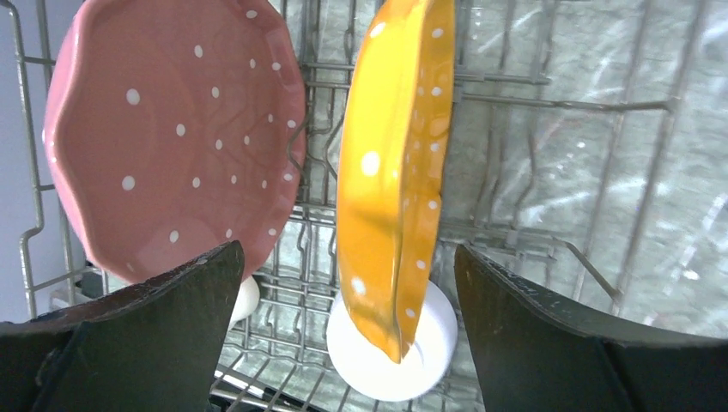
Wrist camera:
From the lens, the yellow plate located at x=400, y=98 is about 118 mm away.
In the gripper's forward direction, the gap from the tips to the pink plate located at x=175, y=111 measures 83 mm.
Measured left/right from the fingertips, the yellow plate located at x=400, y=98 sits 18 mm to the right.
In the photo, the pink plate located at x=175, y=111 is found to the left of the gripper.
